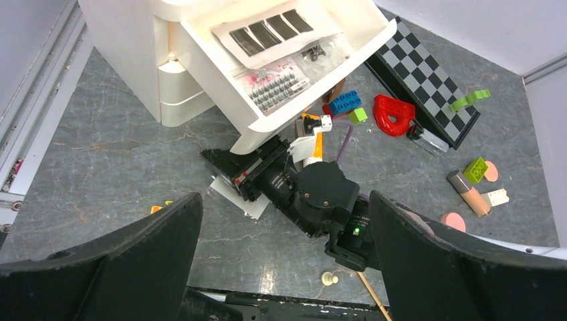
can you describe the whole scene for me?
a black robotic arm reaches across a dark grey, marbled surface toward a white drawer unit with one drawer pulled out and packets of small items inside. around it are a black and white checkered board, a red c-shaped item, and some colorful blocks and round pieces. two dark gripper fingers poke in from the bottom of the frame.

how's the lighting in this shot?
bright and fairly even

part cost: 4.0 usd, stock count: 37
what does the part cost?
the part costs 4.0 usd.

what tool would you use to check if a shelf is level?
a spirit level

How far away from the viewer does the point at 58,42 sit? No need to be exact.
~457 mm.

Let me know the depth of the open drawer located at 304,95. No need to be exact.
~294 mm.

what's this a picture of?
it's a view from above of a black robot arm on a dark grey surface, next to an open white drawer and a bunch of scattered small objects.

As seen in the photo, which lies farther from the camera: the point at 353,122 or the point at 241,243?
The point at 353,122.

